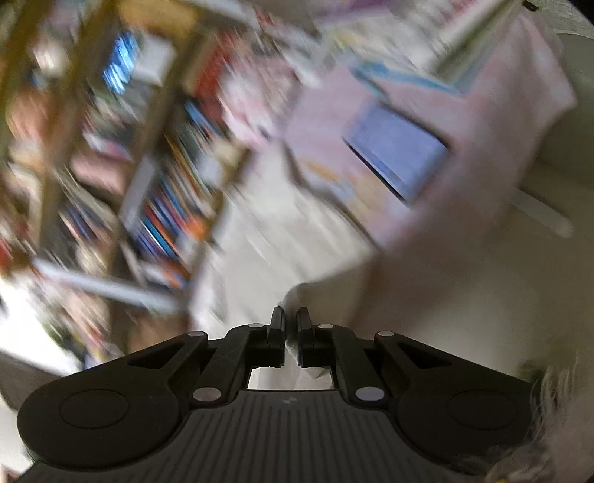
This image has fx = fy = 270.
1. how far the spot at pixel (62, 163) from the spot at pixel (127, 42)
I need it in millimeters. Format: JSON
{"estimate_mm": 392}
2. Guess how far the spot at pixel (385, 405) is from the lens. I need it in millimeters. Format: JSON
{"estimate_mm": 53}
3. What depth does the camera see the spot at pixel (62, 163) at (millimeters)? Format: JSON
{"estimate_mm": 593}
